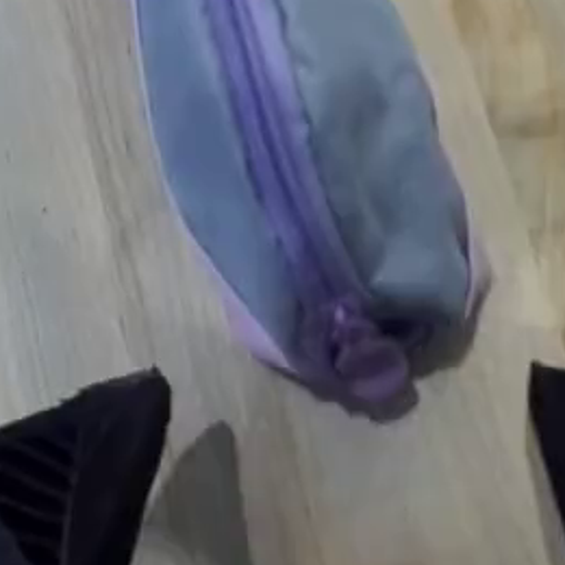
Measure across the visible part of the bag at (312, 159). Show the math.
Physical span ≈ 7.7 cm
Endpoints: (175, 204), (434, 121)
Span in the image = √((434 - 175)² + (204 - 121)²) = 272 px
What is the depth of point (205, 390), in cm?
26.0
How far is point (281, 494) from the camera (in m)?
0.25
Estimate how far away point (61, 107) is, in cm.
28.5
